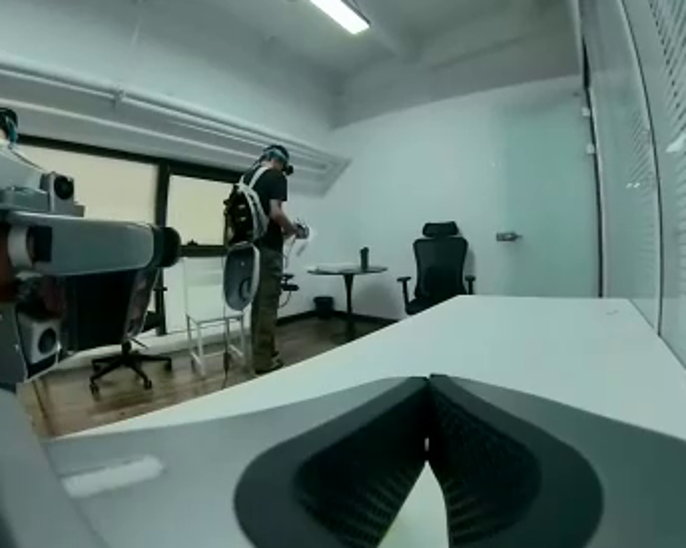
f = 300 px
1. Of the point at [349, 303] and the point at [613, 232], which lies nearer to the camera?
The point at [613, 232]
2. What depth does the camera see the point at [296, 281] at?
About 400 centimetres
3. Compute the depth of the point at [385, 58] in camera coordinates.
About 330 centimetres
4. How far is the point at [296, 281] from the point at [613, 232]?
About 351 centimetres
5. From where this photo was taken, how far away is the point at [397, 266]?
About 330 centimetres
6. Estimate the distance from the camera to the point at [685, 272].
About 31 centimetres
7. I want to know how far the point at [204, 363] is from the camera.
About 267 centimetres
